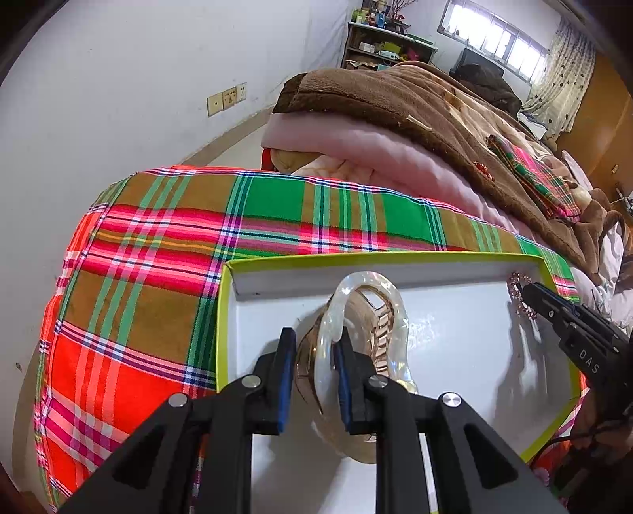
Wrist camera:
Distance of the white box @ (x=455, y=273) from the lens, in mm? 156 mm
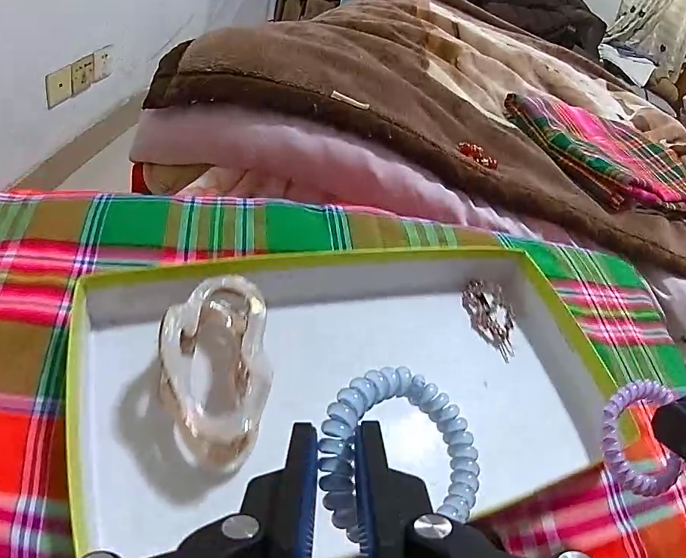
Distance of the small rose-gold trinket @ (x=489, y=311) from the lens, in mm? 297 mm
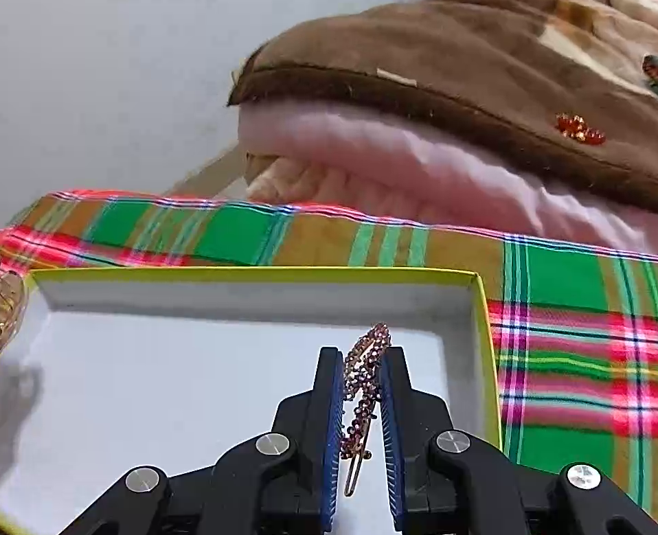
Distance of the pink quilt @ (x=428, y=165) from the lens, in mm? 339 mm
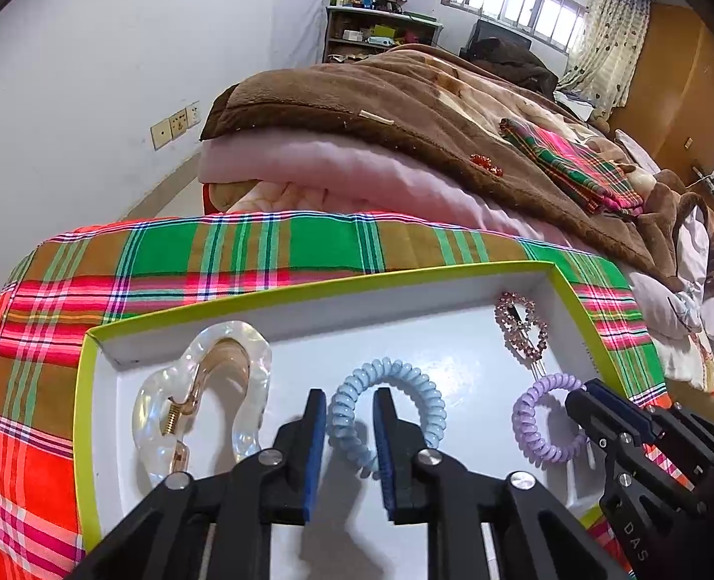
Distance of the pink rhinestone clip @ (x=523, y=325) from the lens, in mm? 181 mm
